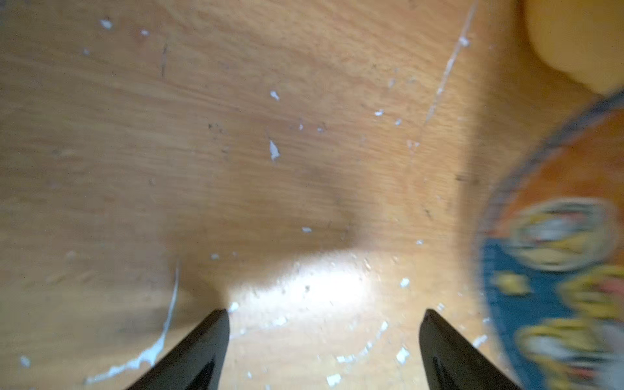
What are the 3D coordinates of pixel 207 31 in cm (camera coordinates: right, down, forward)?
(-4.0, -5.6, 8.0)

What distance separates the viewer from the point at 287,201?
0.103 metres

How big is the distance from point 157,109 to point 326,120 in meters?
0.067

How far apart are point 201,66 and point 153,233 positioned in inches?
2.51

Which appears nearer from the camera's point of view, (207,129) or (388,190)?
(207,129)

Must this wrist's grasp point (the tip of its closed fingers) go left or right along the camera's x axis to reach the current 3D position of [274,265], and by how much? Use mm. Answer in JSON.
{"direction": "left", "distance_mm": 20}

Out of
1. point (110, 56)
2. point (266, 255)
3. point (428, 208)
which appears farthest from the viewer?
point (428, 208)

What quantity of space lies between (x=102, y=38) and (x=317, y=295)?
0.432 ft

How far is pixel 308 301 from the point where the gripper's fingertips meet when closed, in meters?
0.023

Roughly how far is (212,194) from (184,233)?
0.062 ft

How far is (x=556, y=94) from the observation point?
5.88 inches

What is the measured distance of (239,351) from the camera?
110 millimetres

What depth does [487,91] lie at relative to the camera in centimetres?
13.0

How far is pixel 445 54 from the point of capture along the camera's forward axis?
0.381 ft

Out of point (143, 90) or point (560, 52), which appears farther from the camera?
point (560, 52)

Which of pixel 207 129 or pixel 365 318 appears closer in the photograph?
pixel 207 129

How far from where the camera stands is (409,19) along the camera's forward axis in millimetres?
105

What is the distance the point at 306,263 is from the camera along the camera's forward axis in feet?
0.370

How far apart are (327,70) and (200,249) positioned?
92mm

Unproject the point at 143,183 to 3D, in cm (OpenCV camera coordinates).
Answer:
(-6.5, -0.4, 8.3)

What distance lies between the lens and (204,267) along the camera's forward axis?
9.6cm

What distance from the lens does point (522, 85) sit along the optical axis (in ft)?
0.453

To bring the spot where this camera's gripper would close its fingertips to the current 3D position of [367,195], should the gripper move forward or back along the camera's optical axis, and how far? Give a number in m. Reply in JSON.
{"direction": "forward", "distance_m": 0.022}

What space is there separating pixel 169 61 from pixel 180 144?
0.089 ft

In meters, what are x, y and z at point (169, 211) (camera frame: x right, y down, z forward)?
(-0.059, 0.006, 0.088)

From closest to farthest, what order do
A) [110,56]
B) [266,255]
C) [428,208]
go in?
1. [110,56]
2. [266,255]
3. [428,208]

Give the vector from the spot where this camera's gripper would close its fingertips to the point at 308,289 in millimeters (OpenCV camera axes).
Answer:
(-3, -3, 21)
